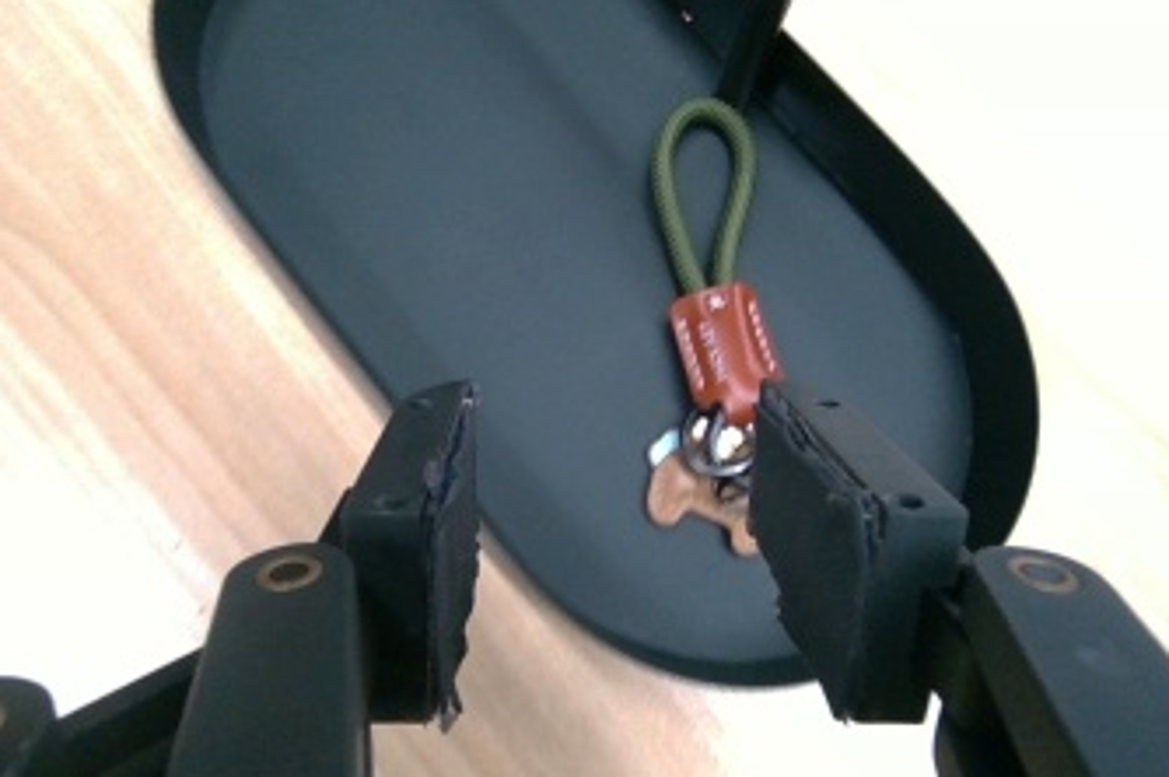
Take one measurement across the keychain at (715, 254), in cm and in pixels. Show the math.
Actual size ~ 13.0 cm
Edges: (712, 519), (717, 102)
Apparent size = sqrt((717 - 712)**2 + (519 - 102)**2) = 417 px
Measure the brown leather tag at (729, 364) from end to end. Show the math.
Actual size ~ 4.0 cm
Edges: (706, 293), (749, 422)
Apparent size = sqrt((749 - 706)**2 + (422 - 293)**2) = 136 px
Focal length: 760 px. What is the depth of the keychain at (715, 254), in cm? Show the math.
Depth = focal length * actual size / apparent size = 760 * 13.0 / 417 = 23.7 cm
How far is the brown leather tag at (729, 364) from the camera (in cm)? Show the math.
Depth = focal length * actual size / apparent size = 760 * 4.0 / 136 = 22.4 cm
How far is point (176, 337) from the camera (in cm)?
23.2
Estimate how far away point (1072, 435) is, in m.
0.225
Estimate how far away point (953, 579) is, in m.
0.072
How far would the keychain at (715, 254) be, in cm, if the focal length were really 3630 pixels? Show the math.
Depth = focal length * actual size / apparent size = 3630 * 13.0 / 417 = 113.2 cm
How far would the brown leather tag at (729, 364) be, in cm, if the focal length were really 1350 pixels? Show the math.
Depth = focal length * actual size / apparent size = 1350 * 4.0 / 136 = 39.7 cm
